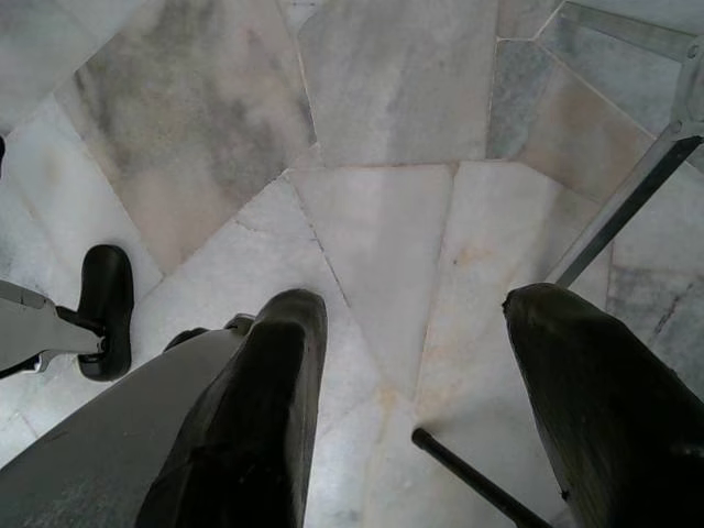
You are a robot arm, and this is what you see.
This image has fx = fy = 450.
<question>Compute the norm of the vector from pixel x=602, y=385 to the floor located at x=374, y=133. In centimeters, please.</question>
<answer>61.1 cm.</answer>
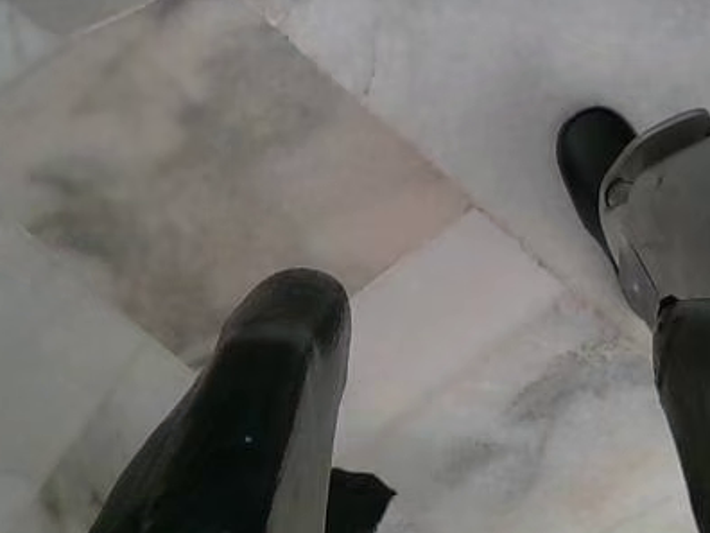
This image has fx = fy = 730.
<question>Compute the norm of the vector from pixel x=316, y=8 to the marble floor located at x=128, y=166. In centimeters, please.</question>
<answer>22.8 cm.</answer>
